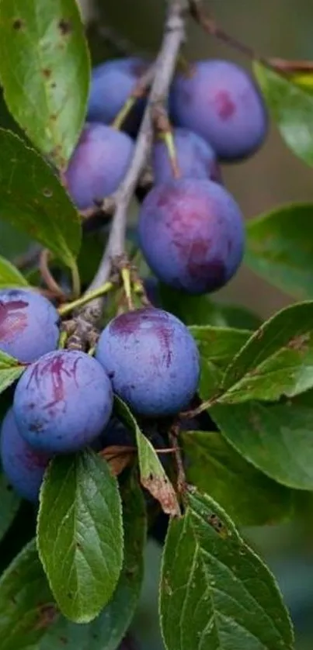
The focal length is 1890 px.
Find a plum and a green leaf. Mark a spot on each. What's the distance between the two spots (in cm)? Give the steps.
Plum: at (150, 361), depth ≈ 51.8 cm
Green leaf: at (81, 534), depth ≈ 52.7 cm
Offset in the image plane ≈ 5.2 cm
Depth offset = 52.7 − 51.8 = 0.9 cm
Straight-line distance = √(offset in the image plane² + depth offset²) = √(5.2² + 0.9²) = 5.3 cm
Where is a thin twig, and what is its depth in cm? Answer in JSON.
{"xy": [178, 458], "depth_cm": 53.6}
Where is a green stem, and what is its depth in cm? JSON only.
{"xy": [85, 299], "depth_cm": 55.4}
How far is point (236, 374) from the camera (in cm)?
55.6
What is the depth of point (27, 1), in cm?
61.7
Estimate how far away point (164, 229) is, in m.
0.595
